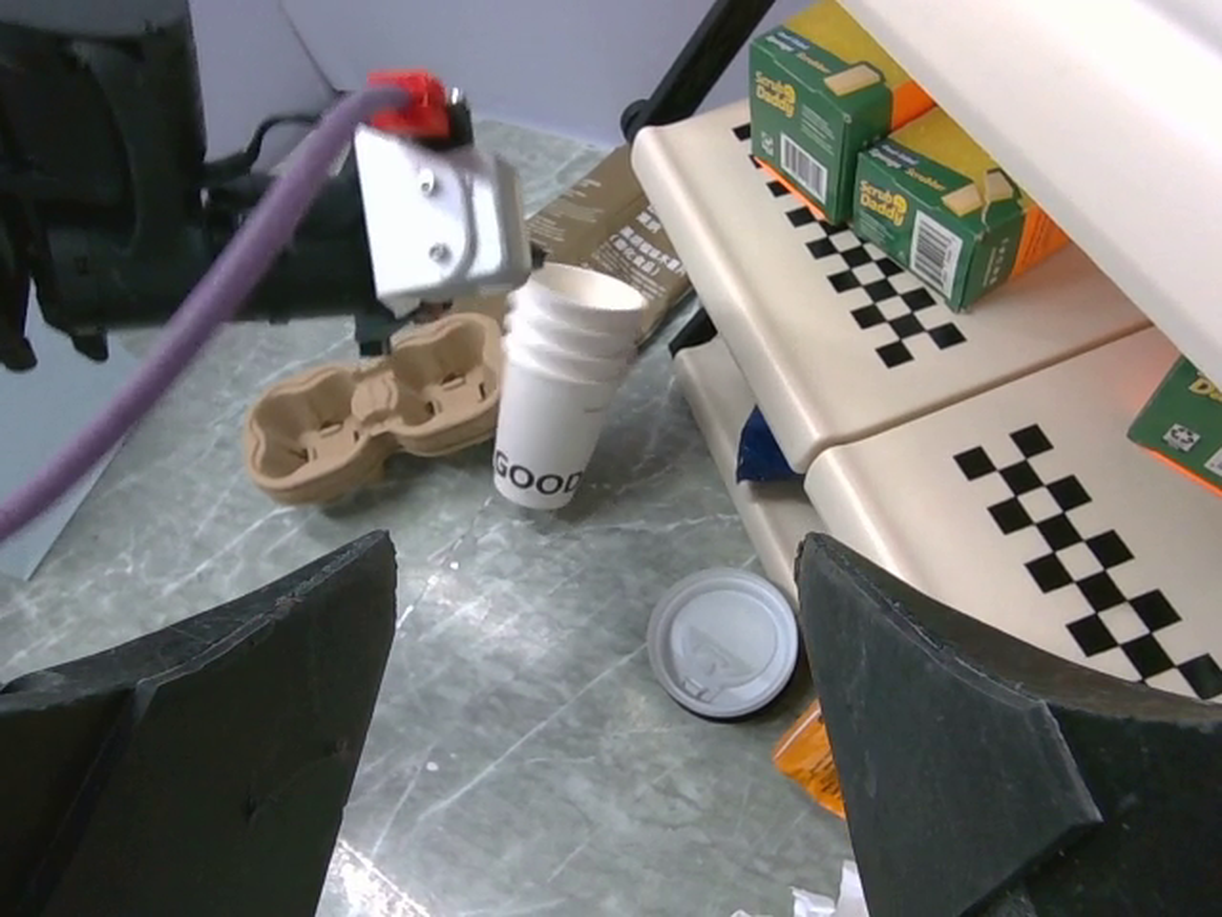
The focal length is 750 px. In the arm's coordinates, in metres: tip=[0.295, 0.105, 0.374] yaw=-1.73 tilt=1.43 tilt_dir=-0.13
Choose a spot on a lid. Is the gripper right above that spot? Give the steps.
Lid: at (722, 629)
Where the gripper would land: (728, 798)
Error right in the picture ≈ 0.005 m
Error up in the picture ≈ 0.096 m
Picture right, in the arm's axes = (cos(yaw), sin(yaw)) = (cos(-1.73), sin(-1.73)) = (-0.159, -0.987)
Picture up, in the arm's axes = (-sin(yaw), cos(yaw)) = (0.987, -0.159)
Move = error right × picture right + error up × picture up = 0.005 × (-0.159, -0.987) + 0.096 × (0.987, -0.159) = (0.094, -0.020) m
Target = tip + move = (0.295, 0.105) + (0.094, -0.020) = (0.389, 0.085) m
Distance to move = √(0.094² + (-0.020)²) = 0.096 m
Lined up (within 0.02 m)? 0.096 ≥ 0.02, so no
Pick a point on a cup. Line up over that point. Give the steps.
Cup: at (554, 411)
Where the gripper would land: (728, 798)
Error right in the picture ≈ -0.086 m
Error up in the picture ≈ 0.209 m
Picture right, in the arm's axes = (cos(yaw), sin(yaw)) = (cos(-1.73), sin(-1.73)) = (-0.159, -0.987)
Picture up, in the arm's axes = (-sin(yaw), cos(yaw)) = (0.987, -0.159)
Move = error right × picture right + error up × picture up = -0.086 × (-0.159, -0.987) + 0.209 × (0.987, -0.159) = (0.220, 0.052) m
Target = tip + move = (0.295, 0.105) + (0.220, 0.052) = (0.515, 0.157) m
Distance to move = √(0.220² + 0.052²) = 0.226 m
Lined up before moving (within 0.02 m)? 0.226 ≥ 0.02, so no
